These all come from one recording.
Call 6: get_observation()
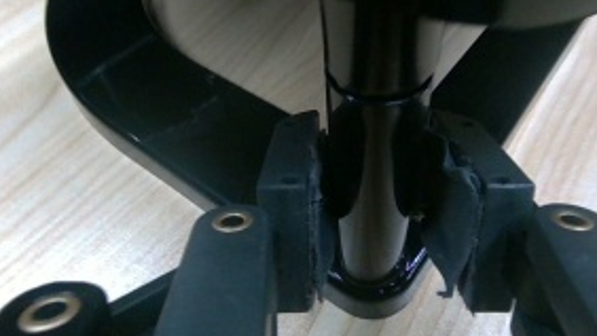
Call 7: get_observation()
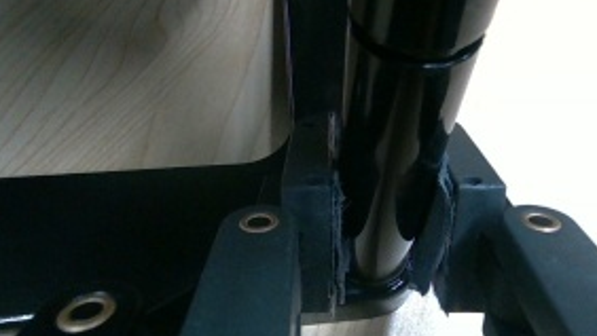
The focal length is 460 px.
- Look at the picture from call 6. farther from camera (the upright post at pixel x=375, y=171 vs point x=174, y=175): point x=174, y=175
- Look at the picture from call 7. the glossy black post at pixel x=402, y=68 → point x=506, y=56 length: 0.117 m
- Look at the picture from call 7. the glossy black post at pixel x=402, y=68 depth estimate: 0.061 m
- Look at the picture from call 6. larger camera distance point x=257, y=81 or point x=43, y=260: point x=257, y=81
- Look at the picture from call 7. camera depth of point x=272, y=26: 0.168 m
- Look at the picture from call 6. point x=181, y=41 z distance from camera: 0.199 m
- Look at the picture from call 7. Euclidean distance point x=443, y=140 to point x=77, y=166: 0.108 m
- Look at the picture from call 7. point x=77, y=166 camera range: 0.137 m
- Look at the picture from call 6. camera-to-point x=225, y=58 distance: 0.190 m
